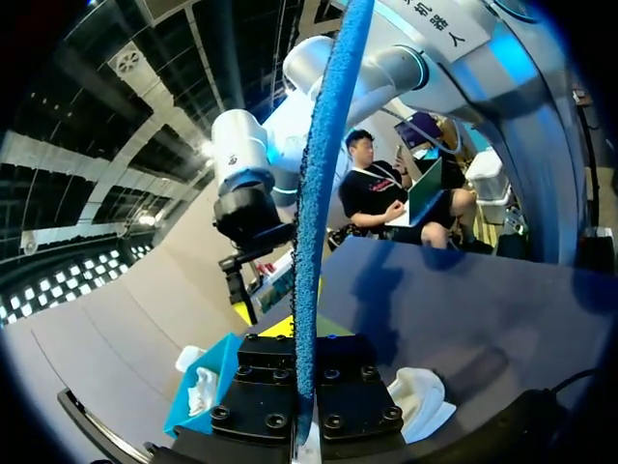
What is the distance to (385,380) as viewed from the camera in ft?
0.935

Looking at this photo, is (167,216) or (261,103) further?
(167,216)

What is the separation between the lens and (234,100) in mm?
5021

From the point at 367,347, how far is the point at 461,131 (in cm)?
276.9

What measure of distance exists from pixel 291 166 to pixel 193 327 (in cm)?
254.1

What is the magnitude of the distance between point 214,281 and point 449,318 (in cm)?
257.0

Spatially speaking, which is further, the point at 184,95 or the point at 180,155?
the point at 180,155

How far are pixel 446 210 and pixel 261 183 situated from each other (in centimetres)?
116.4

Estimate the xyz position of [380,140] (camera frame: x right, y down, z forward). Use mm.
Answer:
(890, -1159, 2165)

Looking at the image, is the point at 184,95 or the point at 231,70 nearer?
the point at 184,95

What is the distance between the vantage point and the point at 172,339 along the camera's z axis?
1.813 m

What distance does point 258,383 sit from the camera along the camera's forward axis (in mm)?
62

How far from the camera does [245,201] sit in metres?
0.209

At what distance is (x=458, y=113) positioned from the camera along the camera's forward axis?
1.105ft

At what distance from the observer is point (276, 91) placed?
5677mm

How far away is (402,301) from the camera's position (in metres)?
0.432

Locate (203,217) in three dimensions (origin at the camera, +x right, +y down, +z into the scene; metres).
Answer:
(-1.238, -0.222, 2.210)
